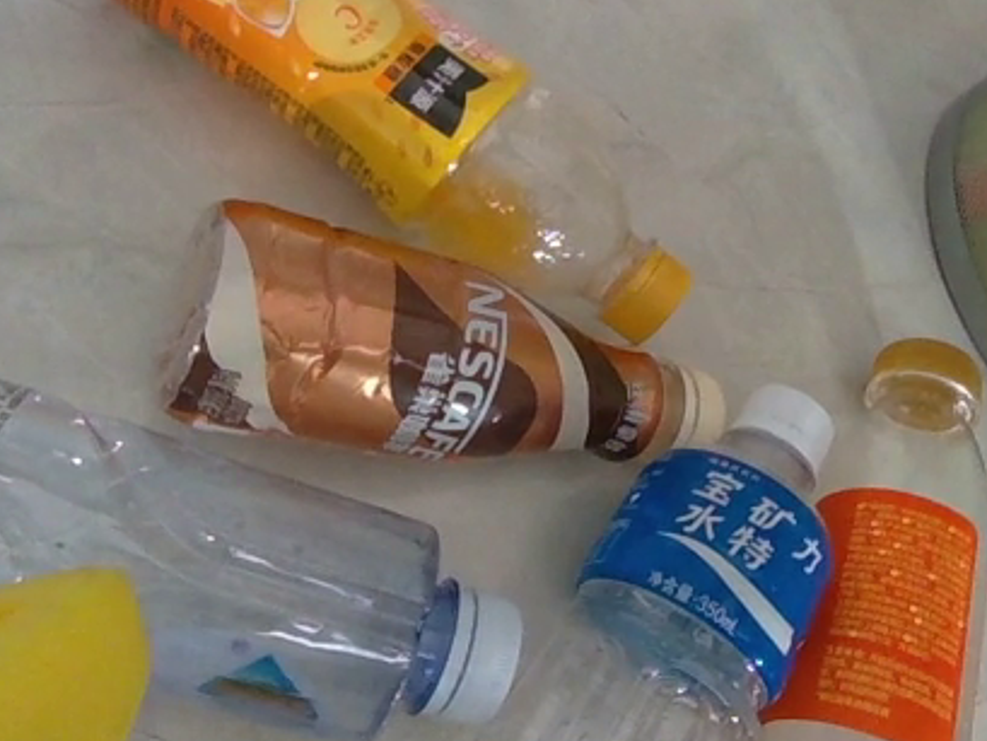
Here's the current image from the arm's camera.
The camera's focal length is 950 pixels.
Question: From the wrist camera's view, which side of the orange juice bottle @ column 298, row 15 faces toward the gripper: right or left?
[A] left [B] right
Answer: [B]

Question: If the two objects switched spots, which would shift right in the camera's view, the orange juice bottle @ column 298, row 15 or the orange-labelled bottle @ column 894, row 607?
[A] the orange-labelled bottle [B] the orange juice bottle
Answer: [B]

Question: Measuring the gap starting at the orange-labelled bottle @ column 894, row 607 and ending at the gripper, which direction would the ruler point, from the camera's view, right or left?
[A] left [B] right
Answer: [A]

